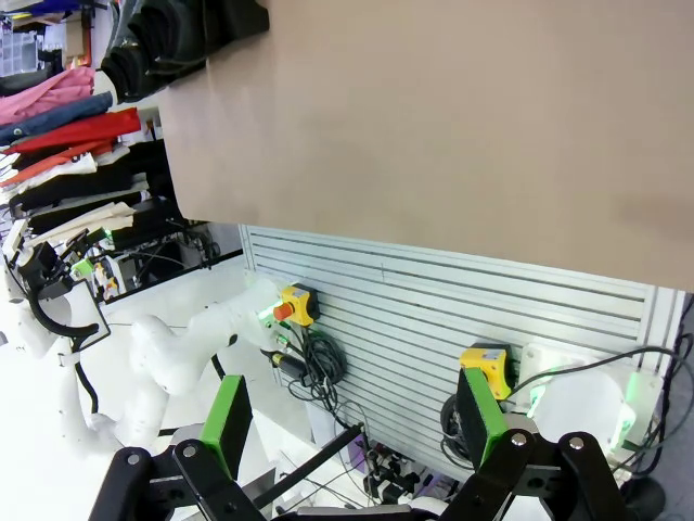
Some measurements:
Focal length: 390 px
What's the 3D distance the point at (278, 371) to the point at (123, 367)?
roughly 50.8 centimetres
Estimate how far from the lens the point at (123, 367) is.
About 107.7 centimetres.
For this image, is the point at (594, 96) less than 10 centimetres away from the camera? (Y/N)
N.
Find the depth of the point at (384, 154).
It's roughly 49.6 centimetres from the lens.
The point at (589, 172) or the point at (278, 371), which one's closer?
The point at (589, 172), it seems.
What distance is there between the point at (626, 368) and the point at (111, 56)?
Just about 107.2 centimetres.
